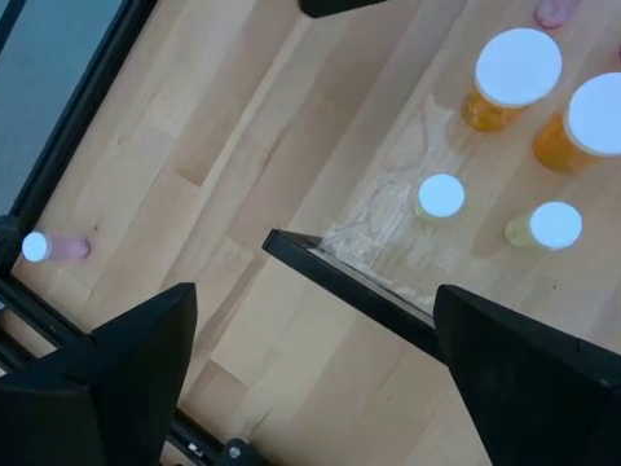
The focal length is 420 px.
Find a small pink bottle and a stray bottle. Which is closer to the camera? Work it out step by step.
Small pink bottle: at (47, 246), depth ≈ 37.2 cm
Stray bottle: at (519, 66), depth ≈ 24.2 cm
Compare the depths: 24.2 < 37.2
Answer: stray bottle
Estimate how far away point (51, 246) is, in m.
0.377
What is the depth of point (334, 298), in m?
0.369
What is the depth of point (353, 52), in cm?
37.6
